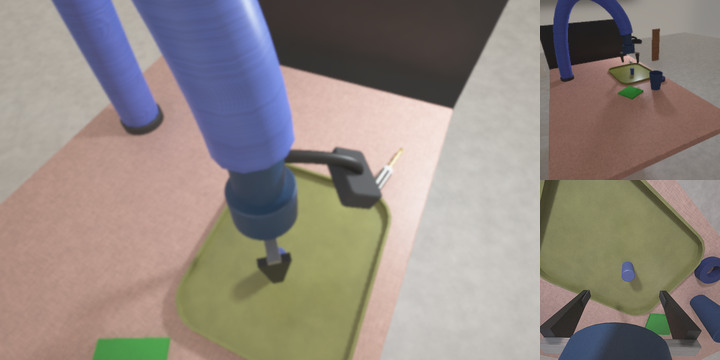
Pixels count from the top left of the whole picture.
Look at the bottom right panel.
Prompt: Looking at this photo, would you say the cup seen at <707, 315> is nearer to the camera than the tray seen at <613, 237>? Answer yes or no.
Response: no

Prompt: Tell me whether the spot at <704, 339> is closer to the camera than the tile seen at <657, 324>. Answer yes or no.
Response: no

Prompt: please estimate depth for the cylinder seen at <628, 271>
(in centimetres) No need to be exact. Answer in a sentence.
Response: Looking through the camera, the cylinder seen at <628, 271> is about 16 centimetres away.

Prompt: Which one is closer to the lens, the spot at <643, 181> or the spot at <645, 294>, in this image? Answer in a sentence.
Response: Between the spot at <643, 181> and the spot at <645, 294>, the one more in the foreground is the spot at <643, 181>.

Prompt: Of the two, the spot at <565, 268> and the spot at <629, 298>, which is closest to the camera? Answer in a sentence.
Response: Of the spot at <565, 268> and the spot at <629, 298>, the lower depth value goes to the spot at <565, 268>.

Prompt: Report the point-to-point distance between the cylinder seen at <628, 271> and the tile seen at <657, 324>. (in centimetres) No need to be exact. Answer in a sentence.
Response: The distance from the cylinder seen at <628, 271> to the tile seen at <657, 324> is 25 centimetres.

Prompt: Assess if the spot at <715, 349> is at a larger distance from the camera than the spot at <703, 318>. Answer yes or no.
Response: yes

